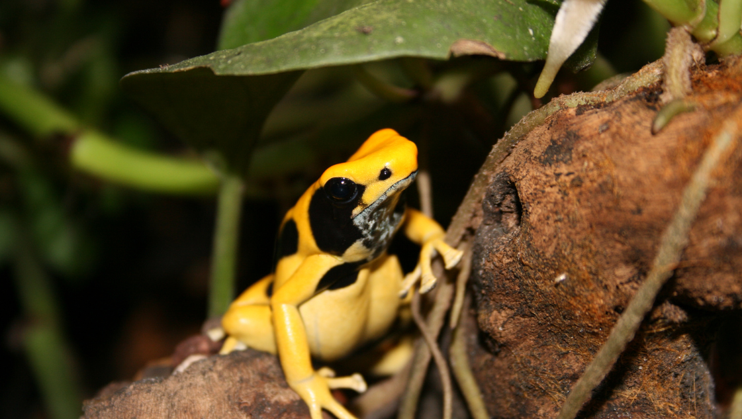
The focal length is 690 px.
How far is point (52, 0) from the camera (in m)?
0.17
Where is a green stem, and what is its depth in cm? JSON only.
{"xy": [141, 167], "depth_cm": 13.3}
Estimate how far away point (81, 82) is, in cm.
16.0
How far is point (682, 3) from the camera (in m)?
0.07
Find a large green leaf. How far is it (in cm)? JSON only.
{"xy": [212, 108], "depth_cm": 10.1}
